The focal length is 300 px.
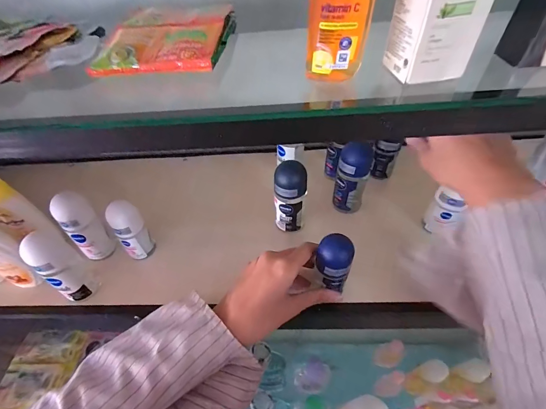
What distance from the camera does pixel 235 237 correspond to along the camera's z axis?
73.8 centimetres

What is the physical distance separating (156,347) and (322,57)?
0.275 metres

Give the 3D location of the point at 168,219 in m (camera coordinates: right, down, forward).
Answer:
(-0.231, 0.033, 0.642)

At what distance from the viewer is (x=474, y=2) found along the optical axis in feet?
0.584

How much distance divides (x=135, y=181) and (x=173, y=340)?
382 millimetres

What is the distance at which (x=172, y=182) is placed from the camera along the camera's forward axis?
0.620 metres

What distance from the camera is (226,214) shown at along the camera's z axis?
2.360 ft

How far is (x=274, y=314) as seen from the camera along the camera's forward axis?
279 mm

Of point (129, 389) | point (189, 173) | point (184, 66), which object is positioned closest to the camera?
point (184, 66)

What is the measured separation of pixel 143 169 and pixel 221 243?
0.262m

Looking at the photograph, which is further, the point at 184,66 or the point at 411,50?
the point at 184,66

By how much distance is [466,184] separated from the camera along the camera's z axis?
0.263m

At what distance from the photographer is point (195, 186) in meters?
0.659

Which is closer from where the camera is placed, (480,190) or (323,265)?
(480,190)

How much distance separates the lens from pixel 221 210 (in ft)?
2.333

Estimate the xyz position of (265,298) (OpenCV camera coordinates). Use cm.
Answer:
(-0.8, 8.8, 27.6)

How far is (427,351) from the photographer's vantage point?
485 millimetres

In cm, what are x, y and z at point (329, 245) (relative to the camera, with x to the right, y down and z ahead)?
(5.5, 4.1, 29.9)

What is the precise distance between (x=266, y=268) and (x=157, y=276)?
1.508 feet

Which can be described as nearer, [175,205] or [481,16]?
[481,16]

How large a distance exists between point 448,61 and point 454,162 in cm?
10.4

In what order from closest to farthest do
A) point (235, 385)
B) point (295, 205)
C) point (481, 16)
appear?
point (481, 16), point (235, 385), point (295, 205)

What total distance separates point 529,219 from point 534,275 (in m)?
0.040
